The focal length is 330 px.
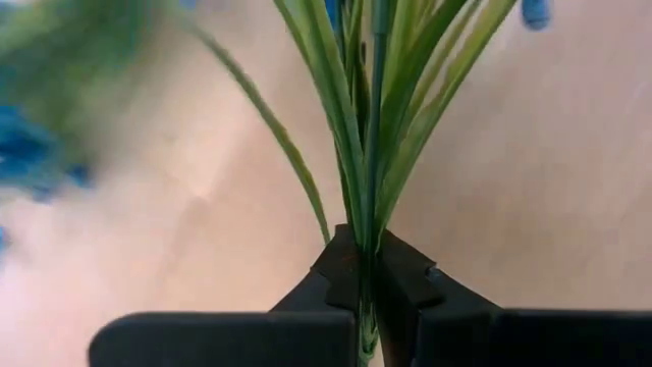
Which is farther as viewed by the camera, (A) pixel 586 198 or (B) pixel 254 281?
(B) pixel 254 281

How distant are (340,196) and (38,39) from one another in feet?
0.62

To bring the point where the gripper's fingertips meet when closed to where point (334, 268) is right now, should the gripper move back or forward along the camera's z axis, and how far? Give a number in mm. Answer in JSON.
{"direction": "back", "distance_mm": 36}

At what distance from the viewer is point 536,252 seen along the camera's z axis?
4.96 inches

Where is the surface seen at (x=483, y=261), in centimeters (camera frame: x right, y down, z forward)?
(6.2, 2.9, 13.1)

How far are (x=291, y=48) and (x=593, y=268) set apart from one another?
0.15m

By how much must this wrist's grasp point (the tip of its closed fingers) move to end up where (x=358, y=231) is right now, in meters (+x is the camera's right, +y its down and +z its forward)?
(-0.002, -0.006, -0.015)

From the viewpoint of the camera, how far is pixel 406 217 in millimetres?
139

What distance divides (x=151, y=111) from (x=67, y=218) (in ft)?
0.27

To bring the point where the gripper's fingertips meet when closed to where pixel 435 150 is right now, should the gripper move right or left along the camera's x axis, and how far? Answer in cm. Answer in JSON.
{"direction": "right", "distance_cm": 3.4}

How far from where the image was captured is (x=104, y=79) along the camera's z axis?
177mm

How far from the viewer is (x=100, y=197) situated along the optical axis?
18.0cm

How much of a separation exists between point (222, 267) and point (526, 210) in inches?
5.36

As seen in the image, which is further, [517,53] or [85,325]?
[85,325]

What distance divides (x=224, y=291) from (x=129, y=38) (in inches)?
5.42

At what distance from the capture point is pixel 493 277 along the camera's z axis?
13.0 cm

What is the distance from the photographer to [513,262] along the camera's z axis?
12.8 centimetres

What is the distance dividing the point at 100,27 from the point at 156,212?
0.10 m

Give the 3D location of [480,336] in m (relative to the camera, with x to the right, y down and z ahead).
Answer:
(0.017, 0.017, 0.038)

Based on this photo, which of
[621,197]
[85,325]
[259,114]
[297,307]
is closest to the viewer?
[297,307]

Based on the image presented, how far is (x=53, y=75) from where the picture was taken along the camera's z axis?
18.2 cm

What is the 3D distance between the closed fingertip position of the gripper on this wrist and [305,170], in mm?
53

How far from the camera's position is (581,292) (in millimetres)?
122

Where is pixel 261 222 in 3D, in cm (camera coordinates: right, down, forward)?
(-3.2, 1.7, 15.6)

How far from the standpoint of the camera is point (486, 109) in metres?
0.13

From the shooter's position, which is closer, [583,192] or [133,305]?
[583,192]

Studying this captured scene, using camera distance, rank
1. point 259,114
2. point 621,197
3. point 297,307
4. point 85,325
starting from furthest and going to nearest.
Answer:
point 85,325 > point 259,114 > point 621,197 > point 297,307
